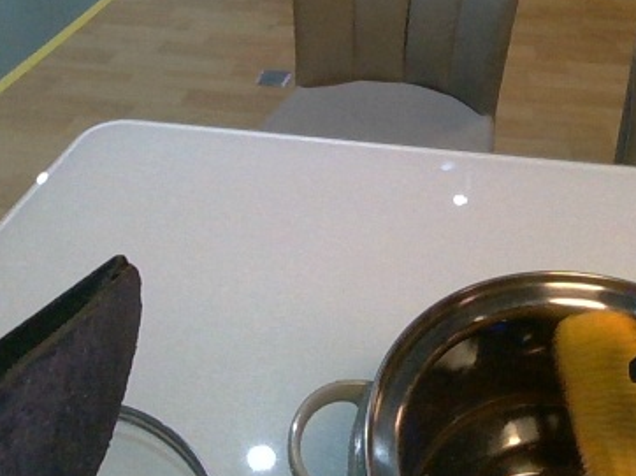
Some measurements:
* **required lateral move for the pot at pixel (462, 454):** right
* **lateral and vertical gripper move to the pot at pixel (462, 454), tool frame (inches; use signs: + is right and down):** [2, 11]
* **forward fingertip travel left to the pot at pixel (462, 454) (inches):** 7
